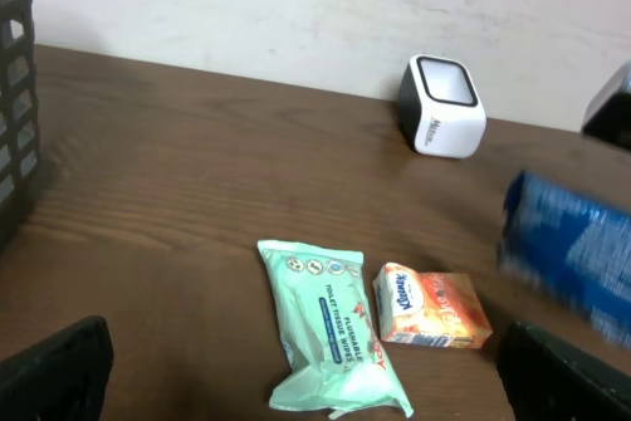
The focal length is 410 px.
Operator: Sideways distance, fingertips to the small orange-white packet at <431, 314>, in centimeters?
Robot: Just about 8.9 centimeters right.
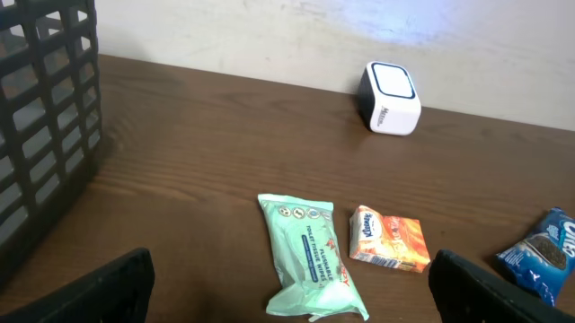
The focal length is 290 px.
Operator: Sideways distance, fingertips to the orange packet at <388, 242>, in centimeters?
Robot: Just about 9.8 centimeters right.
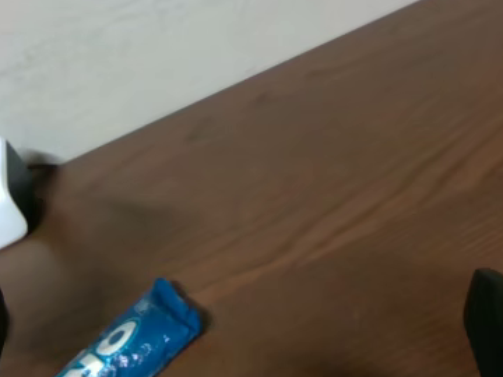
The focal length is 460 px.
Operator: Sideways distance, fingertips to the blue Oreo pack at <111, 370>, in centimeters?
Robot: Just about 7.3 centimeters left.
